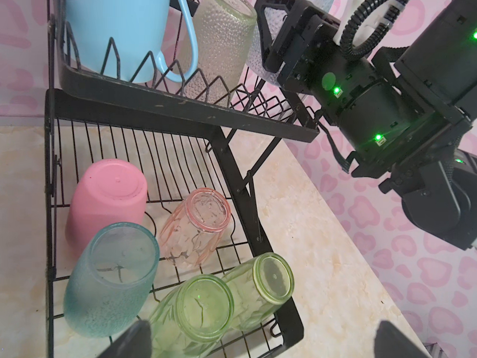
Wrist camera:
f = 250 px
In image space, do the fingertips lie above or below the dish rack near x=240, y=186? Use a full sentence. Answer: The fingertips appear below the dish rack near x=240, y=186 in the photo.
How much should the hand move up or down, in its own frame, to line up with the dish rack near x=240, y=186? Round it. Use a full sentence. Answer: The up/down offset of the dish rack near x=240, y=186 from the tool axis, in the gripper frame, is 11cm down.
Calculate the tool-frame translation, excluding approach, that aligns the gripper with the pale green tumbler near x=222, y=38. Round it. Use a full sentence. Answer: The alignment correction needed for the pale green tumbler near x=222, y=38 in the gripper frame is 3cm to the left and 10cm up.
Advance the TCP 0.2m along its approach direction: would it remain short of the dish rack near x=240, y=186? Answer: yes
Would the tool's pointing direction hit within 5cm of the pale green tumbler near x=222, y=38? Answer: no
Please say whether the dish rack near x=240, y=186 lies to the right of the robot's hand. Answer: no
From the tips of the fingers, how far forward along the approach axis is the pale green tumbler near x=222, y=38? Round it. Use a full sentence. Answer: The forward offset of the pale green tumbler near x=222, y=38 from the gripper's fingertips along the gripper's pointing direction is 23cm.
